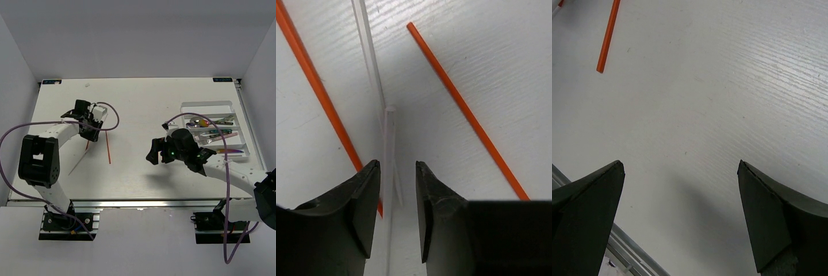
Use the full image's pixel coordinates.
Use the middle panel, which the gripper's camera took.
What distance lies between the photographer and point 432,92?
0.518 ft

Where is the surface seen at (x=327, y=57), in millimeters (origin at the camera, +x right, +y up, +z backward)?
(-57, 53, -146)

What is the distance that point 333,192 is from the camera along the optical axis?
9.0 cm

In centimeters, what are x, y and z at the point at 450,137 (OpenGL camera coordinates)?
(2.8, 0.0, -17.2)

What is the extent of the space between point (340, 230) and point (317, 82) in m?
0.12

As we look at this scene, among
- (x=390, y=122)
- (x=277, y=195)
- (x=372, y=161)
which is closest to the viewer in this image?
(x=372, y=161)

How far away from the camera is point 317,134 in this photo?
0.17m

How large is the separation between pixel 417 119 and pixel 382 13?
0.237ft

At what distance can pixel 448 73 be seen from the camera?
0.503 feet

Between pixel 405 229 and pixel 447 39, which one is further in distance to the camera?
pixel 405 229

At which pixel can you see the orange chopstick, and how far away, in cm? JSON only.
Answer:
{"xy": [320, 87], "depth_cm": 15.2}

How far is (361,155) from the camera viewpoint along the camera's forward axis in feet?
0.57

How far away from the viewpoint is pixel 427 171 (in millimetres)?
119

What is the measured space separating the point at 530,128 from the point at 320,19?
0.534 feet

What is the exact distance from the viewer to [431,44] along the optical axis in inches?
5.74

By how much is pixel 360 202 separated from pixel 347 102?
92 mm

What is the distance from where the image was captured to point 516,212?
0.03 metres

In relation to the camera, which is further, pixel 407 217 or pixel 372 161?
pixel 407 217
